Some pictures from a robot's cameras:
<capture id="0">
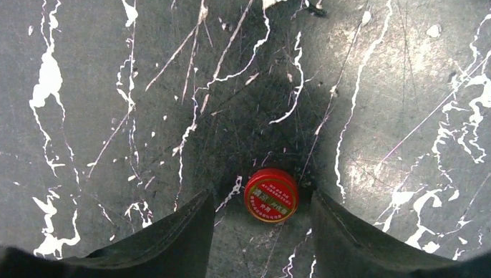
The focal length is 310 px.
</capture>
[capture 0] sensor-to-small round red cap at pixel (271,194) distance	143 mm.
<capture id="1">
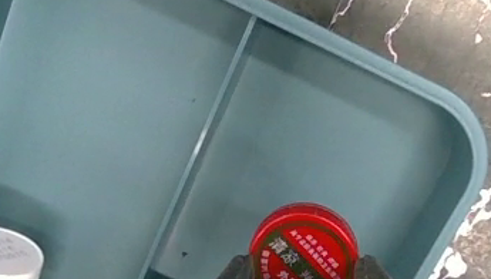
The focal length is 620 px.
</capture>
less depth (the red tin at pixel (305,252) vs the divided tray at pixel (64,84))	The red tin.
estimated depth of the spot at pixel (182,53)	201 mm.
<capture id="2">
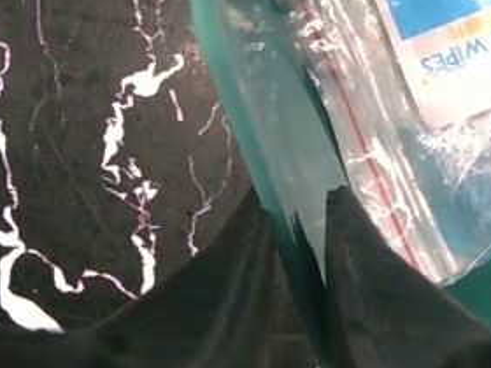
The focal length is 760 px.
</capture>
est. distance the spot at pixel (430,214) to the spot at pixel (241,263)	86 mm.
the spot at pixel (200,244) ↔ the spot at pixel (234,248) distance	168 mm.
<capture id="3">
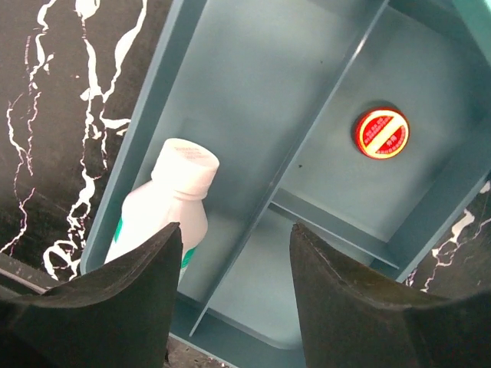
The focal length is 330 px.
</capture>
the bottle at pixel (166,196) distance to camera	161 mm.
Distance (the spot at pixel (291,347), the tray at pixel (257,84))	171 mm.
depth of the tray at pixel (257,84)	172 mm.
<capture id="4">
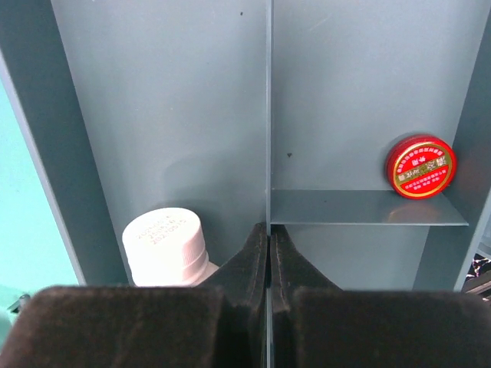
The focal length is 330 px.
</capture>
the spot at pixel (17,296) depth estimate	241 mm.
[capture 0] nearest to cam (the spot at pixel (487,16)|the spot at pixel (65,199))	The spot at pixel (487,16).
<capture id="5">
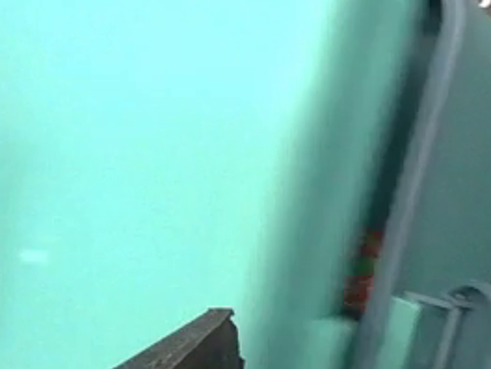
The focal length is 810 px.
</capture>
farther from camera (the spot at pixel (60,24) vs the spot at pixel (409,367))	The spot at pixel (60,24).
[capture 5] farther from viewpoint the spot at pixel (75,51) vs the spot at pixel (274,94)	The spot at pixel (75,51).
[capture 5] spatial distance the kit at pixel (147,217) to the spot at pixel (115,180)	15 mm.
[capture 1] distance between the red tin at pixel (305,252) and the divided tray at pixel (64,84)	108 mm.
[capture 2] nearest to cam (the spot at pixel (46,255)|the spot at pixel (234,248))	The spot at pixel (234,248).
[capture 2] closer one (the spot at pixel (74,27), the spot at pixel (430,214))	The spot at pixel (430,214).
